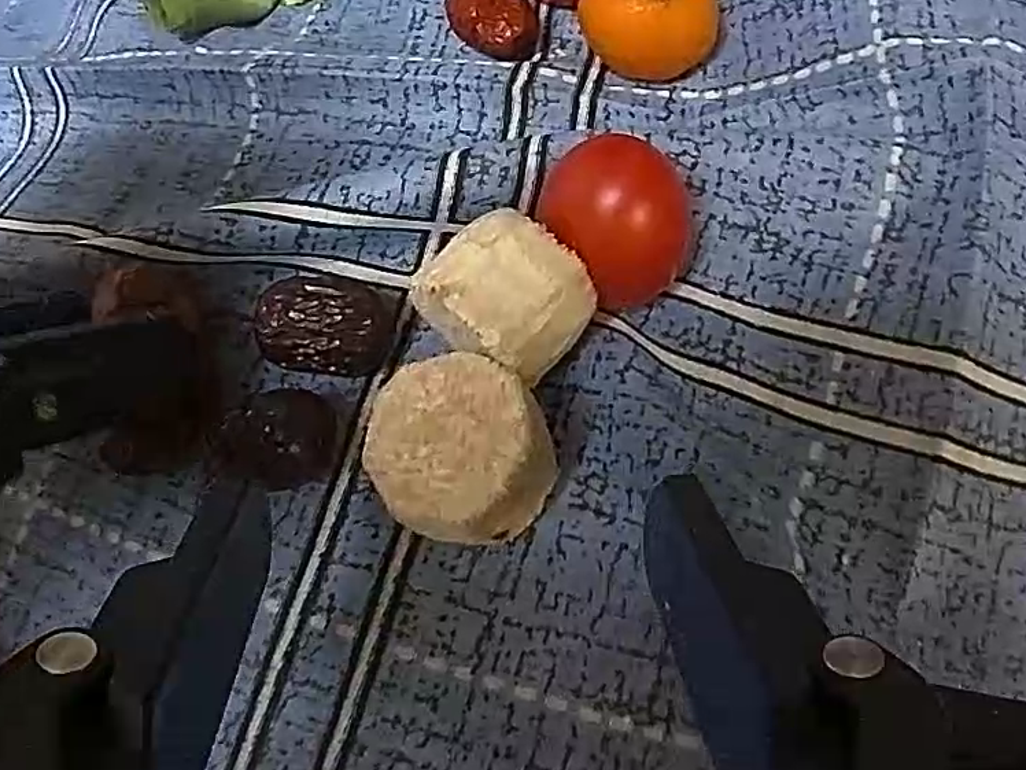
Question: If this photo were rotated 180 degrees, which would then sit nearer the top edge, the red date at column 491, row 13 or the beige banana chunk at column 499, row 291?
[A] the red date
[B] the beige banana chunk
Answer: B

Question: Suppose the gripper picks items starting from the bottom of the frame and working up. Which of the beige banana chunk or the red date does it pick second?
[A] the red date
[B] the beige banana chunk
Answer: A

